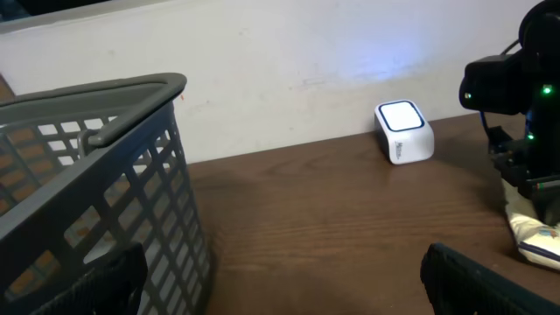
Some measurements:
How far are the gripper fingertips from the dark grey plastic basket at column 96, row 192?
a: 0.14 meters
b: 0.07 meters
c: 0.10 meters
a
